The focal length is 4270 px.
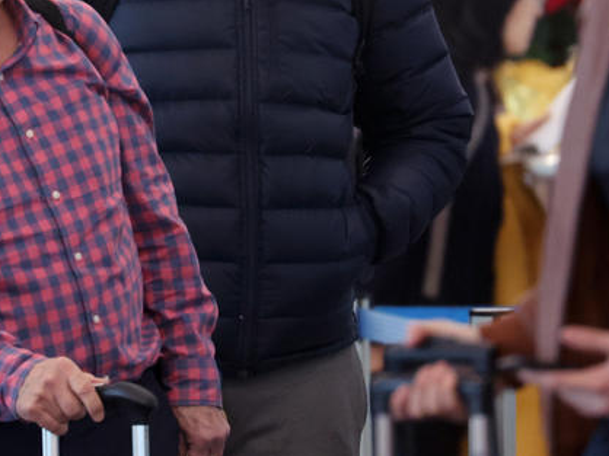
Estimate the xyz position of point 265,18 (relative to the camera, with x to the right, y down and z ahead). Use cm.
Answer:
(-6, -32, 647)

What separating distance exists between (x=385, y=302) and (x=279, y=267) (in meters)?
3.35

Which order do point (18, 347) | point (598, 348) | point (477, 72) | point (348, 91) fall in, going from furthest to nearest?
point (477, 72) → point (348, 91) → point (18, 347) → point (598, 348)

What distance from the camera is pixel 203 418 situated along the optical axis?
20.2 feet

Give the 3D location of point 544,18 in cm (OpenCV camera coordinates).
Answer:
(64, -56, 1143)

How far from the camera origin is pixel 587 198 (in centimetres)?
442

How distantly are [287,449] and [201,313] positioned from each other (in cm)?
49

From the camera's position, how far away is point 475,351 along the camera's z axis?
14.6 feet

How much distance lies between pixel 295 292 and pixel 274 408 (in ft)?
0.68

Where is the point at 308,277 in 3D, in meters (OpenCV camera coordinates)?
(0.01, 0.08, 6.51)

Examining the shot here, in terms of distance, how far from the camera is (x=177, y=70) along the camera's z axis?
651cm

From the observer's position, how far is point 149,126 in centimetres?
625

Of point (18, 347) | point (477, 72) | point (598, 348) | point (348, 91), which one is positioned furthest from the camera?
point (477, 72)

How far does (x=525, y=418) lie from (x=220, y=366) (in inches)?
137

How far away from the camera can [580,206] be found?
4.40 meters

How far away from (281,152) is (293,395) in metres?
0.40

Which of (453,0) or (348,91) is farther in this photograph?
(453,0)

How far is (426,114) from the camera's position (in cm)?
695

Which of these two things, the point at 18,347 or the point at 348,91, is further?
the point at 348,91

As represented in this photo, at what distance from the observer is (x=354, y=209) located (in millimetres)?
6707

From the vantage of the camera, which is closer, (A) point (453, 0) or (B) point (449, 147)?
(B) point (449, 147)

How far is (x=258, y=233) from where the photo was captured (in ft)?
21.3

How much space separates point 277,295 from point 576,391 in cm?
234
